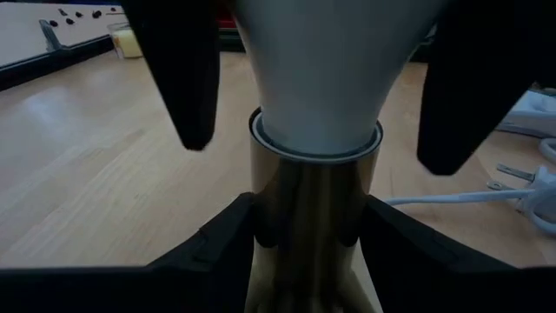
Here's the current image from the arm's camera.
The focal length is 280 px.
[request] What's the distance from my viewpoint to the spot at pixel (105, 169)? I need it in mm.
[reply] approximately 192 mm
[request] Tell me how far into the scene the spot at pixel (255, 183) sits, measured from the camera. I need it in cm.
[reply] approximately 8.5 cm
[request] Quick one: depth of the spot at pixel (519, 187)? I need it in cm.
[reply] approximately 17.7 cm
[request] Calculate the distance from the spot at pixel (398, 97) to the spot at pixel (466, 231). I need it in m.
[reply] approximately 0.183 m
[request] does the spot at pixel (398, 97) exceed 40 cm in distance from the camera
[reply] no
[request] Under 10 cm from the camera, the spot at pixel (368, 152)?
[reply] yes
